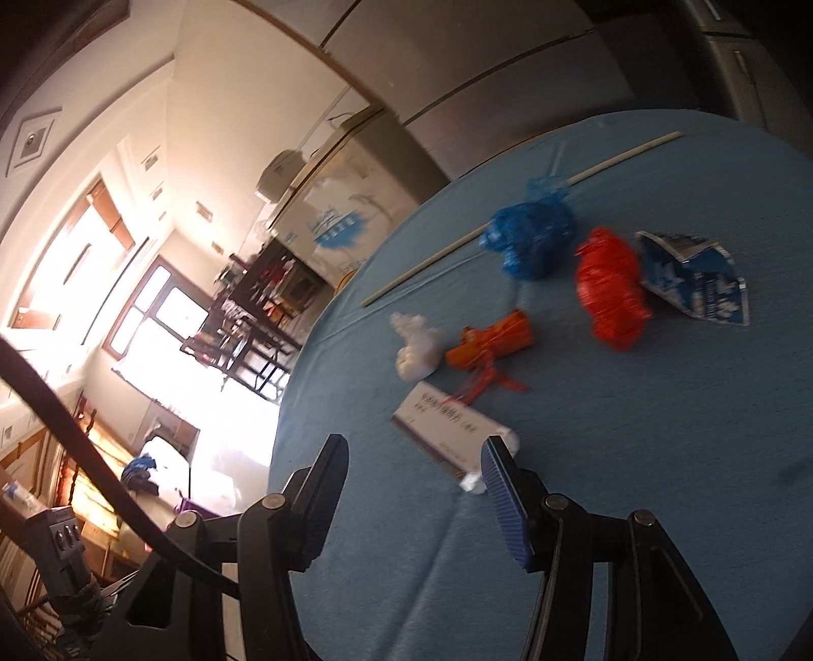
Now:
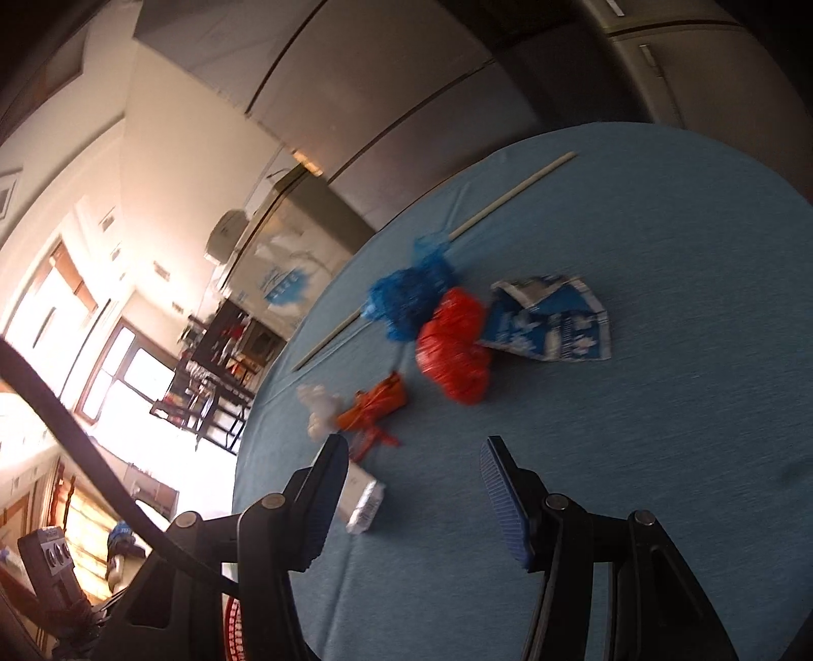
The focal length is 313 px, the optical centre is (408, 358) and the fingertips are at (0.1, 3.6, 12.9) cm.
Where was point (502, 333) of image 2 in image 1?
[659, 280]
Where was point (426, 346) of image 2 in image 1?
[590, 277]
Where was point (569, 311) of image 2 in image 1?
[715, 273]
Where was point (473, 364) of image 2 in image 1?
[640, 304]
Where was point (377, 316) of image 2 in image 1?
[499, 246]
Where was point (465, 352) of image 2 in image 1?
[634, 290]
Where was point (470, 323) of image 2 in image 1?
[630, 262]
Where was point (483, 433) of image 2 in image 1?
[633, 383]
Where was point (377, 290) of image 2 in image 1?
[503, 218]
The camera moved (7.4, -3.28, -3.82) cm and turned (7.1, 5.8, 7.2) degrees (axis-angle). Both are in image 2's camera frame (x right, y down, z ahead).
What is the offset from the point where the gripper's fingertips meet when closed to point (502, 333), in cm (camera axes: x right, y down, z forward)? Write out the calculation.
Same point in image 1: (659, 280)
Lens distortion: too large to triangulate
Estimated depth ≈ 21.7 cm
Right of the camera ≈ 6.7 cm
Down from the camera ≈ -1.8 cm
From the fingertips = (right, down, depth) − fingertips = (6.7, -1.8, 21.7) − (0.1, 3.6, 12.9) = (6.6, -5.4, 8.8) cm
Would closing now pinch that exact spot? no
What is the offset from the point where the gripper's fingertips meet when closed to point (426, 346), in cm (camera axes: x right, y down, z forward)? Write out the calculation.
Same point in image 1: (590, 277)
Lens distortion: too large to triangulate
Estimated depth ≈ 21.7 cm
Right of the camera = (x − centre x) × depth ÷ focal length = (426 − 408) × 21.7 ÷ 313 = 1.2 cm
Down from the camera = (y − centre y) × depth ÷ focal length = (346 − 358) × 21.7 ÷ 313 = -0.8 cm
From the fingertips = (right, down, depth) − fingertips = (1.2, -0.8, 21.7) − (0.1, 3.6, 12.9) = (1.1, -4.4, 8.8) cm
Would closing now pinch that exact spot? no
